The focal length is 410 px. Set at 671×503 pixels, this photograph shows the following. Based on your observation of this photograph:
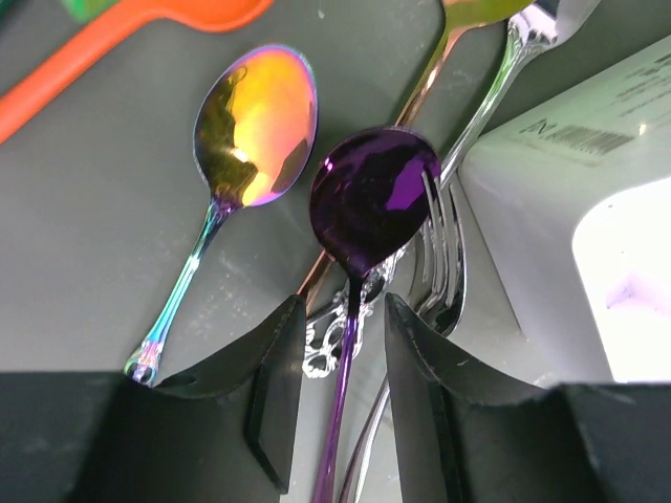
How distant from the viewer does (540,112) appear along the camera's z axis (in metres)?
0.13

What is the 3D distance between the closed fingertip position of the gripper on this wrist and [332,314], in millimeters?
11

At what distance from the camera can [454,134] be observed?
13.6cm

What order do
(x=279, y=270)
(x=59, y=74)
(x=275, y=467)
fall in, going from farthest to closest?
(x=279, y=270), (x=59, y=74), (x=275, y=467)

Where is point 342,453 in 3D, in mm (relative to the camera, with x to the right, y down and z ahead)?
(1, 93, 189)

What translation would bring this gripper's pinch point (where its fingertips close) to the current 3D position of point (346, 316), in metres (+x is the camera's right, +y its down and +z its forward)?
(0.001, 0.006, 0.010)

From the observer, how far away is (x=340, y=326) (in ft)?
0.53

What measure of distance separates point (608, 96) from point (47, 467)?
5.36 inches

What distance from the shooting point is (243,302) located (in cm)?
15.3

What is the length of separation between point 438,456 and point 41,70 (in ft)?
0.46

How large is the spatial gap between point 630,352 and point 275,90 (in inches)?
7.20

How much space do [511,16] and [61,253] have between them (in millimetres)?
163

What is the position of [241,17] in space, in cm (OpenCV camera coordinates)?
(-2.8, -6.6, 11.3)

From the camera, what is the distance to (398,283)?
156mm

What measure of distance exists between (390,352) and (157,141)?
10.0cm

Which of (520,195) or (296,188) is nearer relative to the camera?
(520,195)

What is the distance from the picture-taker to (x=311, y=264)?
0.491 feet

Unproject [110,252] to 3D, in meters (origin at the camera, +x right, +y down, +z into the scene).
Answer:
(-0.079, 0.000, 0.140)

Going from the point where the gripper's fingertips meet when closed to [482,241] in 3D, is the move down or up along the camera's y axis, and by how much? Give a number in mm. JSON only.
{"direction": "up", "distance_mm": 23}

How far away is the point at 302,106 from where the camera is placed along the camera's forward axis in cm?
11.2

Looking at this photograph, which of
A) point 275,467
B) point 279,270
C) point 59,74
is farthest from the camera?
point 279,270

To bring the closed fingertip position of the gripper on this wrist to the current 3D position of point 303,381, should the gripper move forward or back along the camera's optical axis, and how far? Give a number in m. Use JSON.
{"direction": "forward", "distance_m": 0.021}

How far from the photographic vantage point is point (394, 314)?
125 mm

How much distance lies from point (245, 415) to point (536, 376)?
0.16m

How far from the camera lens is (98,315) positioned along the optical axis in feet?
0.49

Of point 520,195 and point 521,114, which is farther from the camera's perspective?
point 521,114

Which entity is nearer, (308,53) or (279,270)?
(308,53)
